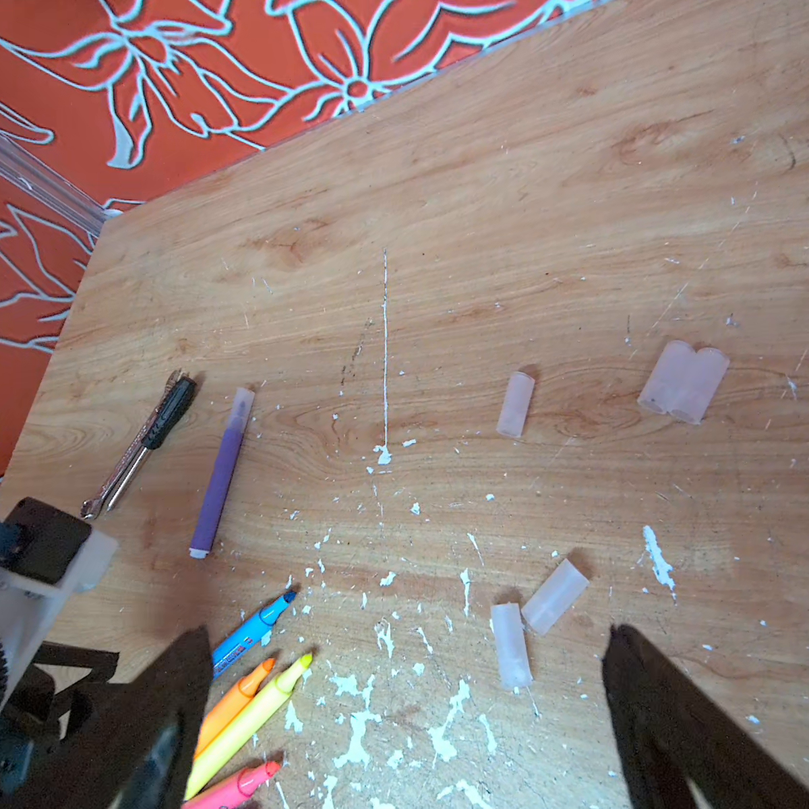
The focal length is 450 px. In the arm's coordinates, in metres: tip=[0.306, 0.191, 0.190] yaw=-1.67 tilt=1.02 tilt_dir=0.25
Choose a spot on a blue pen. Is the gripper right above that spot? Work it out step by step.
Blue pen: at (250, 633)
Going straight down, the gripper lands at: (570, 638)
Gap right in the picture ≈ -0.208 m
Gap up in the picture ≈ 0.003 m
Picture right, in the arm's axes = (cos(yaw), sin(yaw)) = (cos(-1.67), sin(-1.67)) = (-0.099, -0.995)
Picture up, in the arm's axes = (-sin(yaw), cos(yaw)) = (0.995, -0.099)
Move = gap right × picture right + gap up × picture up = -0.208 × (-0.099, -0.995) + 0.003 × (0.995, -0.099) = (0.024, 0.207) m
New position = tip + move = (0.306, 0.191) + (0.024, 0.207) = (0.330, 0.398) m
Distance to move = √(0.024² + 0.207²) = 0.208 m
Lined up (within 0.02 m)? 0.208 ≥ 0.02, so no
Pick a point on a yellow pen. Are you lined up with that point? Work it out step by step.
Yellow pen: at (272, 695)
Going straight down, the gripper lands at: (570, 638)
Gap right in the picture ≈ -0.184 m
Gap up in the picture ≈ -0.029 m
Picture right, in the arm's axes = (cos(yaw), sin(yaw)) = (cos(-1.67), sin(-1.67)) = (-0.099, -0.995)
Picture up, in the arm's axes = (-sin(yaw), cos(yaw)) = (0.995, -0.099)
Move = gap right × picture right + gap up × picture up = -0.184 × (-0.099, -0.995) + (-0.029) × (0.995, -0.099) = (-0.011, 0.186) m
New position = tip + move = (0.306, 0.191) + (-0.011, 0.186) = (0.295, 0.377) m
Distance to move = √((-0.011)² + 0.186²) = 0.186 m
Lined up (within 0.02 m)? 0.186 ≥ 0.02, so no
